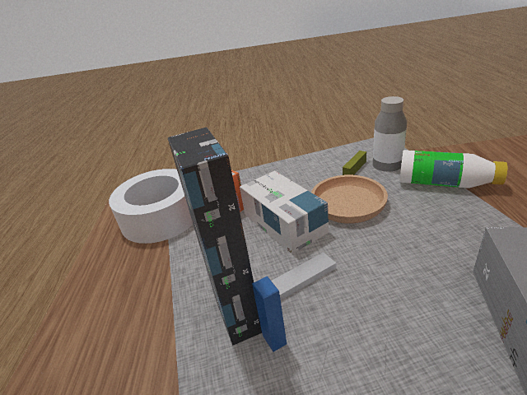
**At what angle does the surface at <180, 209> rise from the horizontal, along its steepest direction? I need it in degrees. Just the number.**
90

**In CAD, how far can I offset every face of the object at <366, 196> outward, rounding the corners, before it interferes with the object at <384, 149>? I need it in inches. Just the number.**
2.1

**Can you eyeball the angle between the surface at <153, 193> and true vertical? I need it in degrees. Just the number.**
0

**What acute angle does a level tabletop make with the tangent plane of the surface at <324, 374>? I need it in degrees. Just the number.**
0

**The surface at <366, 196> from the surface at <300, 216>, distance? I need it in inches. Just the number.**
5.4

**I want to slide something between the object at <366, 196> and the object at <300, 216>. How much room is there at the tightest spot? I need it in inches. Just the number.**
0.4

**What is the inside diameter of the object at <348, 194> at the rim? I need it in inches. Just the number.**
3.6

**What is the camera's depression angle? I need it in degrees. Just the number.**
34

